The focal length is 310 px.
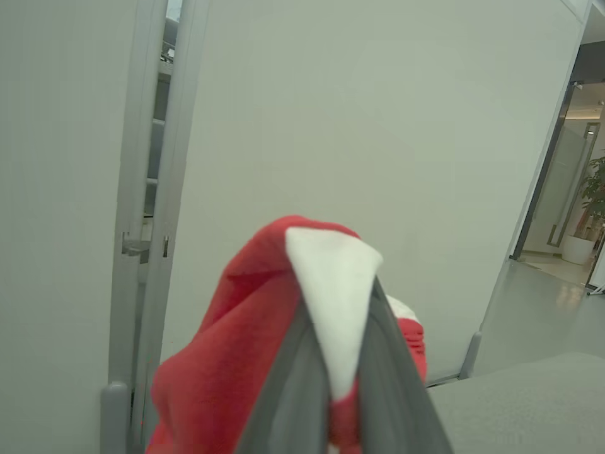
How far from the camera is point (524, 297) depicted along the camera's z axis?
2.148m

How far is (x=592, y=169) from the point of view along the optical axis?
3297 mm

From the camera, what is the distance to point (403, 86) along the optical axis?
0.573m

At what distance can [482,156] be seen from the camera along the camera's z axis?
2.332ft

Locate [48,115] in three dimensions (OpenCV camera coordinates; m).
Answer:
(-0.313, -0.138, 0.400)

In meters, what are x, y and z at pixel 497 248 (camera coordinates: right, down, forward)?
(0.566, 0.064, 0.840)

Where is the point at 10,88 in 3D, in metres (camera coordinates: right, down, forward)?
(-0.343, -0.163, 0.378)

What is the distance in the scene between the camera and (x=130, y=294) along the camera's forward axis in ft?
1.647

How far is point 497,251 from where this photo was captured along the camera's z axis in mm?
842

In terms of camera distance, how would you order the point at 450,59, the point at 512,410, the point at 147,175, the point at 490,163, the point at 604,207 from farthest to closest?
the point at 604,207
the point at 490,163
the point at 450,59
the point at 147,175
the point at 512,410

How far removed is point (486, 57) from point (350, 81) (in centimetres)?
34.4

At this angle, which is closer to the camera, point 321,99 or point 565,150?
point 321,99

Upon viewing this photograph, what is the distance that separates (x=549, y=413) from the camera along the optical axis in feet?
1.209

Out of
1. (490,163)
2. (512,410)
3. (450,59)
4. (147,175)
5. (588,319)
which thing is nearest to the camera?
(512,410)

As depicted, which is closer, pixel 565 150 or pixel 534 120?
pixel 534 120

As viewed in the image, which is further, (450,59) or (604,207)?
(604,207)

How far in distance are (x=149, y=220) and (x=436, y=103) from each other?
1.898 feet

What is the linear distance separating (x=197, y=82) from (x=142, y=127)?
0.099 meters

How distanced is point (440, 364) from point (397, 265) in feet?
1.378

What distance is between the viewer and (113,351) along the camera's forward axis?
514mm

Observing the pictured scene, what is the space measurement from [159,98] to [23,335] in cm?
38.6

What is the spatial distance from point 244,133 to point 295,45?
0.526 ft

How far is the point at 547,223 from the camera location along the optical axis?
3.467 meters
